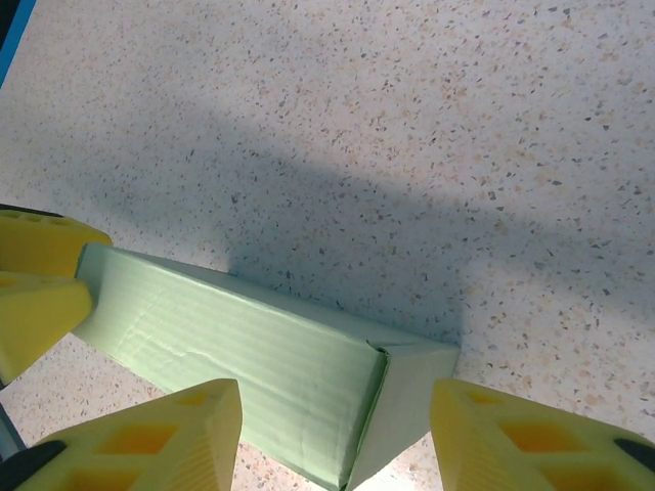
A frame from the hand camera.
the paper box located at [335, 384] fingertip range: 19 mm
